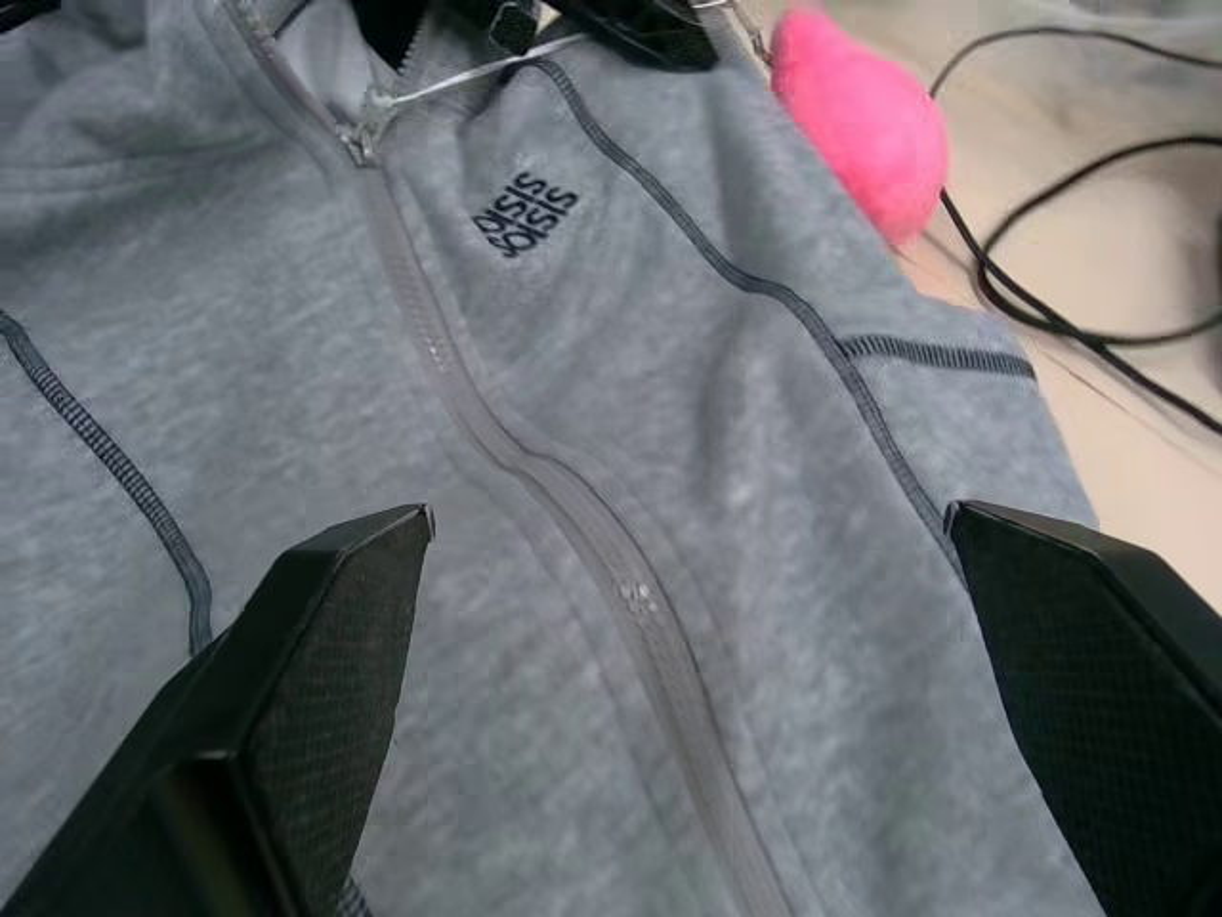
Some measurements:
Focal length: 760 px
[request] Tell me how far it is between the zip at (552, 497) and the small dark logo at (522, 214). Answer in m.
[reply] 0.106 metres
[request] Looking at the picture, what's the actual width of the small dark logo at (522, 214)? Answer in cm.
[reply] 3.0 centimetres
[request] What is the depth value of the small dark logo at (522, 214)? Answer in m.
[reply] 0.247 metres
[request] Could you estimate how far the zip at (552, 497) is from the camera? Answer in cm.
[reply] 19.2 centimetres
